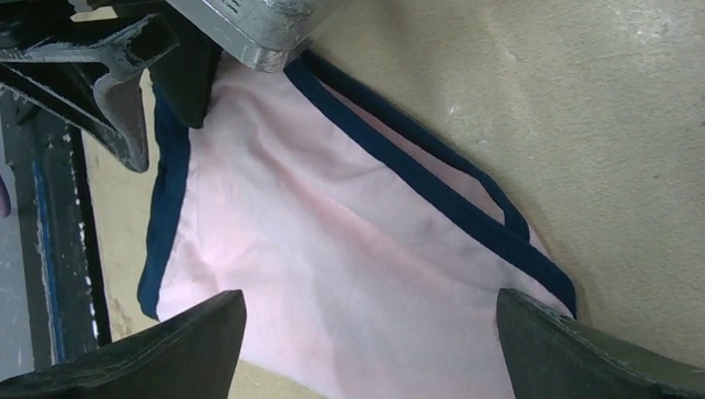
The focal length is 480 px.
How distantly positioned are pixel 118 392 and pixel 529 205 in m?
0.12

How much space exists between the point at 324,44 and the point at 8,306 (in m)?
0.42

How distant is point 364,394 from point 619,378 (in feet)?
0.43

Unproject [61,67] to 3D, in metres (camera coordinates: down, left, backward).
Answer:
(-0.050, 0.110, -0.184)

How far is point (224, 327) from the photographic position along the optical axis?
0.418 feet

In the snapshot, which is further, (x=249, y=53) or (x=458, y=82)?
(x=458, y=82)

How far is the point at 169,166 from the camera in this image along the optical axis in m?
0.27

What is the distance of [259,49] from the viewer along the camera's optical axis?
0.353 feet

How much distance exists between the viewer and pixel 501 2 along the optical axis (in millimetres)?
152

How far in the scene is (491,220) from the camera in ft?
0.51

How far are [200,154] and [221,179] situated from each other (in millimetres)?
23

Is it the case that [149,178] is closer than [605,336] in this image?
No

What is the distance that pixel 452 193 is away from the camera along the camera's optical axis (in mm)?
162

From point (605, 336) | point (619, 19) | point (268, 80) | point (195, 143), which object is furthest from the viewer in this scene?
point (195, 143)

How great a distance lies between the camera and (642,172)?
0.13 metres

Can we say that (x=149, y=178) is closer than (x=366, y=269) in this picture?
No

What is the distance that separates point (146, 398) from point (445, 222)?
110 millimetres

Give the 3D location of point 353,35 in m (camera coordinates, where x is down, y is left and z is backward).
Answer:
(-0.066, -0.001, -0.192)

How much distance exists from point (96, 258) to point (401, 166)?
276mm

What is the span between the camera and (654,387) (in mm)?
65

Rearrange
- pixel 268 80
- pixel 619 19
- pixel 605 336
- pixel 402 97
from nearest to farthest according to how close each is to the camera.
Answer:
pixel 605 336, pixel 619 19, pixel 402 97, pixel 268 80

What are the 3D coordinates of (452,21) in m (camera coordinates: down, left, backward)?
(-0.062, -0.035, -0.164)

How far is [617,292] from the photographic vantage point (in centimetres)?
13.3
